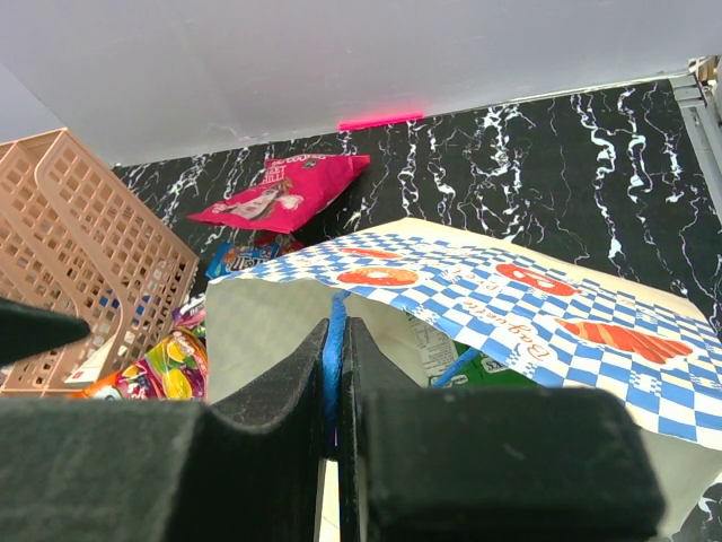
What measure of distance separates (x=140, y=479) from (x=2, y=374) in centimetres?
82.6

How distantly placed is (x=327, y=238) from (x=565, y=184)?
1.117ft

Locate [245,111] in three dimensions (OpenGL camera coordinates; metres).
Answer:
(-0.222, 0.312, -0.842)

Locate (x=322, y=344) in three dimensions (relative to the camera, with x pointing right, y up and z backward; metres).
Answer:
(-0.011, -0.019, -0.120)

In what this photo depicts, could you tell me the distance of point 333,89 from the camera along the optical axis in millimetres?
774

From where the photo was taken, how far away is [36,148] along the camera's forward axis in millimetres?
546

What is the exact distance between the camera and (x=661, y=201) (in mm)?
532

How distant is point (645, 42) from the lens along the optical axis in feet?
2.075

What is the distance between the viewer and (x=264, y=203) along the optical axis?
60.6 cm

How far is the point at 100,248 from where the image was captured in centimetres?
55.3

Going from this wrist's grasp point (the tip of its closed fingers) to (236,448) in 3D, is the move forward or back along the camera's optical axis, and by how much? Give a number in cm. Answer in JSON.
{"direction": "back", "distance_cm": 10.5}

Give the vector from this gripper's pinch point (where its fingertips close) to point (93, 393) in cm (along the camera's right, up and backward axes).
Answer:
(-30.4, -12.1, -36.1)

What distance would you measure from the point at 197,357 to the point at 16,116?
70.9cm

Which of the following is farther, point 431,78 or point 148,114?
point 148,114

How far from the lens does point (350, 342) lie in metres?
0.123

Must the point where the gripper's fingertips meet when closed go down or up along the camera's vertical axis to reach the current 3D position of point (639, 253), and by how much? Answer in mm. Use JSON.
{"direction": "up", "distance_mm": 42}

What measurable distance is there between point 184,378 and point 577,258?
0.486m

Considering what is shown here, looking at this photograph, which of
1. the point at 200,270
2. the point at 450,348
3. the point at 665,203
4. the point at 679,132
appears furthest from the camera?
the point at 200,270

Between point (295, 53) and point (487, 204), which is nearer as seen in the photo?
point (487, 204)

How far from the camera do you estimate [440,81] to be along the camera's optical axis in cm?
73.0

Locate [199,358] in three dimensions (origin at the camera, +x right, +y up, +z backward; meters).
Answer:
(-0.194, -0.099, -0.528)

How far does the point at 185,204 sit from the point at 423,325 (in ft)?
1.838

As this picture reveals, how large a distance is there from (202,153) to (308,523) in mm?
943

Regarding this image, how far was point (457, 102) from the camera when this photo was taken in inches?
29.38

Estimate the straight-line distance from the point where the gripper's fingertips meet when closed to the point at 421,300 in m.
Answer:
0.081

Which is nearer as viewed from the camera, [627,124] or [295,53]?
[627,124]

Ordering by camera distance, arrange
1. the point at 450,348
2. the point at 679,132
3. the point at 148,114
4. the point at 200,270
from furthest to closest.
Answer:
the point at 148,114 > the point at 200,270 > the point at 679,132 > the point at 450,348
